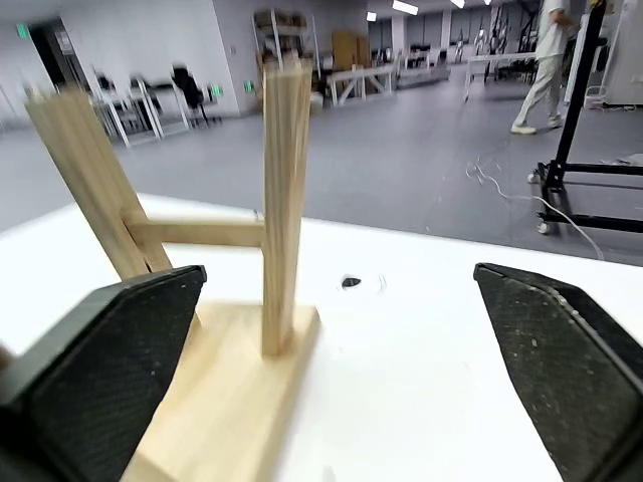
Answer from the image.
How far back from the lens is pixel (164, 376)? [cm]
7.6 centimeters
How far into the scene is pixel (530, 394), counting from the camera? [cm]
7.1 centimeters
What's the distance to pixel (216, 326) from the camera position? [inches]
12.3 inches
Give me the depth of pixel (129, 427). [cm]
6.4 centimeters
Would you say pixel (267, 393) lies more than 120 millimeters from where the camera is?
yes
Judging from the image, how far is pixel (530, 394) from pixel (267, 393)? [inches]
8.5 inches
